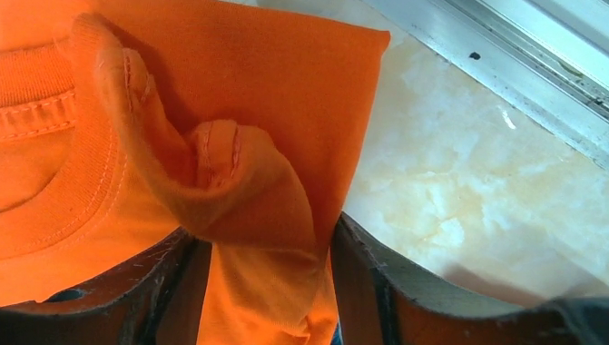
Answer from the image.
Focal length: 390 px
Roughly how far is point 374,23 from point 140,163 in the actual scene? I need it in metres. My estimate is 0.10 metres.
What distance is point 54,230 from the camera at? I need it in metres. Its depth is about 0.15 metres.
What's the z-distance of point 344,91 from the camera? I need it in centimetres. Depth: 13 centimetres.
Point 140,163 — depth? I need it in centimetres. Looks like 12 centimetres.
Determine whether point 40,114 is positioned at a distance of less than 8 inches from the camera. yes
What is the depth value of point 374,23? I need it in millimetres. The camera is 147 millimetres from point 374,23.
